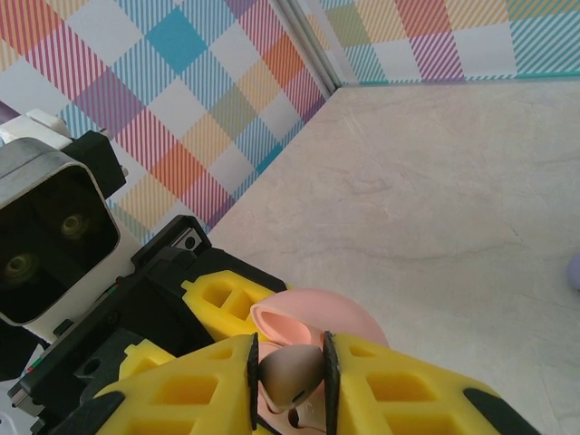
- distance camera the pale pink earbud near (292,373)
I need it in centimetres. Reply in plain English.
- 8.2 centimeters, roughly.
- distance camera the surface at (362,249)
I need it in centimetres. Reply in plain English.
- 49.6 centimeters, roughly.
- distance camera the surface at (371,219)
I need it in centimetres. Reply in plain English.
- 52.3 centimeters, roughly.
